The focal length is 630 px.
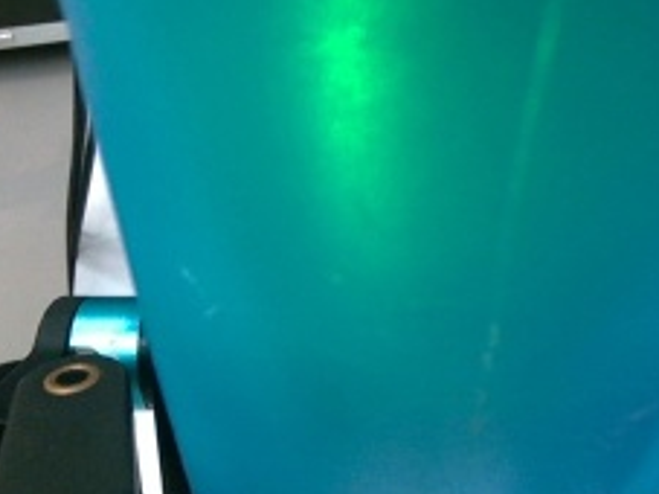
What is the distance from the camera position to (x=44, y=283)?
136.9cm

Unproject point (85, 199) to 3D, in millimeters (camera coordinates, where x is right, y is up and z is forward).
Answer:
(-151, 30, 386)

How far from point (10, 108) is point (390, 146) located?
2.15 m

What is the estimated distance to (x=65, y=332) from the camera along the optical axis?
3.43 inches

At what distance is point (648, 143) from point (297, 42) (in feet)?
0.08

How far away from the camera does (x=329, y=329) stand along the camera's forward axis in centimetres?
5.0

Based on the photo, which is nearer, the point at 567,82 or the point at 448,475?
the point at 567,82

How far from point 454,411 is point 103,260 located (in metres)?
0.33

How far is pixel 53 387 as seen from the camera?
72mm

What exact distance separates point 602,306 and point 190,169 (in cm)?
3.2

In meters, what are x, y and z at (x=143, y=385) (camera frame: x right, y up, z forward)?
(-0.025, -0.019, 0.086)

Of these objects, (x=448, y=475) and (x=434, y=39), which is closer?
(x=434, y=39)

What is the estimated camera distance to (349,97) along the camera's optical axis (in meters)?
0.04

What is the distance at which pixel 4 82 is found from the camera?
6.607 ft

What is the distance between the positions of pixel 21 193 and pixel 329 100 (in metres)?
1.76

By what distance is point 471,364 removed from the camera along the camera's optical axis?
5.0cm

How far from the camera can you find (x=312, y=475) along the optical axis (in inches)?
2.38

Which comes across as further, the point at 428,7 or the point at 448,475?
the point at 448,475

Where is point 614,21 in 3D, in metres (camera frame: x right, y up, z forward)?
(0.016, 0.013, 0.036)

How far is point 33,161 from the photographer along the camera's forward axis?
170.6cm
